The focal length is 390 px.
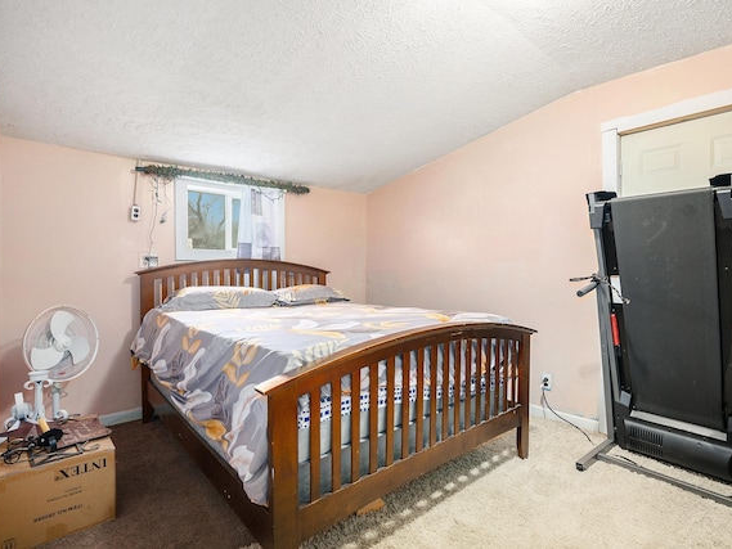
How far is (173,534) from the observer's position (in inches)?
64.0

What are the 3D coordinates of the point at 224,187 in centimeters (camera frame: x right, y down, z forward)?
(-125, -78, 346)

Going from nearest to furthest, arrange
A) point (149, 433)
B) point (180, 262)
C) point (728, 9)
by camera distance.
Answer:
point (728, 9) → point (149, 433) → point (180, 262)

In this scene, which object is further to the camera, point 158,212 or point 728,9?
point 158,212

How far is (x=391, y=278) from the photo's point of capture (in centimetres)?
418

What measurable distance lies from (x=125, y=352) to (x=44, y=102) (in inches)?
67.7

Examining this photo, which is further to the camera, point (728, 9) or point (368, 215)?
point (368, 215)

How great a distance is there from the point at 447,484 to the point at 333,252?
2.74m

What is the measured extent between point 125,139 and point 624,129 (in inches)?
132

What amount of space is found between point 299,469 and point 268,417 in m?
0.25

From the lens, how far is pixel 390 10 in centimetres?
186

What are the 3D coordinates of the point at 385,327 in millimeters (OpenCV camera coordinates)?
(97, 259, 1901)

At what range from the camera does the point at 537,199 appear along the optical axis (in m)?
2.95

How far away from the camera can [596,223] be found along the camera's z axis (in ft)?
6.68

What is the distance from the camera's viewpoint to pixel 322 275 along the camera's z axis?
404 cm

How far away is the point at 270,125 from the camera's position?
2760 mm

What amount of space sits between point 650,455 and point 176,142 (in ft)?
11.6

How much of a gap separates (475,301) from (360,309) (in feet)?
3.62

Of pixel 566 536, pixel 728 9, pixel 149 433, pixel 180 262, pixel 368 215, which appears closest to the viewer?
pixel 566 536

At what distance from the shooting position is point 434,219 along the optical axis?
12.2 feet

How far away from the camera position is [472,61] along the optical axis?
2.27 metres

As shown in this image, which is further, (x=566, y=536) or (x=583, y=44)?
(x=583, y=44)

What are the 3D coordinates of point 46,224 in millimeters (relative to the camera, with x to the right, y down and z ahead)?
(-2142, -338, 2645)
